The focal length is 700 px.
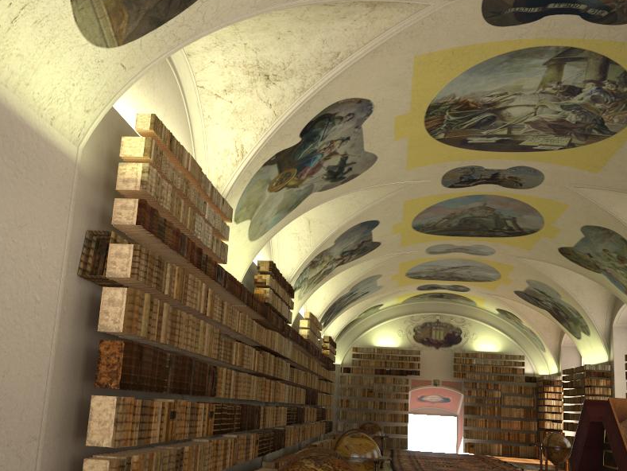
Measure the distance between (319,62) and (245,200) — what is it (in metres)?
3.09

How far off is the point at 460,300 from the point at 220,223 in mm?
26478

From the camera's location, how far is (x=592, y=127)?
13.8m

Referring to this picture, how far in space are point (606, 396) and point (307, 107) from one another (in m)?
19.5

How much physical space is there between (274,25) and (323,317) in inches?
754

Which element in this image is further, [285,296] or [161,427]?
[285,296]

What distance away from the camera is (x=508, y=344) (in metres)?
35.4

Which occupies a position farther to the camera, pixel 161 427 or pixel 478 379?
pixel 478 379

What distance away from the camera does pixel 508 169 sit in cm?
1671

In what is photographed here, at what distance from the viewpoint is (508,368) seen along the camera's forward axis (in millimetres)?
34273

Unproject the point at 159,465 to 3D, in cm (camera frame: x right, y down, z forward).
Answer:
(-179, 267, 811)

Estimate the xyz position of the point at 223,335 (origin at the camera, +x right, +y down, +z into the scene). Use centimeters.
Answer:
(-172, 191, 1346)

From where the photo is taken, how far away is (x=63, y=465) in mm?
7131

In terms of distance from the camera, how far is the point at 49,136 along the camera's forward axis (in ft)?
21.4

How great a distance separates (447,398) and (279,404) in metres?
17.9

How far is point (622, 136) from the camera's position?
1376 cm

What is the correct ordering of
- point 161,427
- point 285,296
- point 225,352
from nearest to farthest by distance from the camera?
point 161,427, point 225,352, point 285,296

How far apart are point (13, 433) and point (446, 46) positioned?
27.0 ft

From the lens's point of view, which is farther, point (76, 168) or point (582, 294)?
point (582, 294)

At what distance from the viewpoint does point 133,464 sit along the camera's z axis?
7.34m

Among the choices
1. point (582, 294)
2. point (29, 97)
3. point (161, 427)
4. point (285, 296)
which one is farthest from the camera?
point (582, 294)

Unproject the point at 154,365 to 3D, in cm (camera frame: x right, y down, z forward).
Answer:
(-177, 145, 782)

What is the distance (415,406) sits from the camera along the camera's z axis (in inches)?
1465
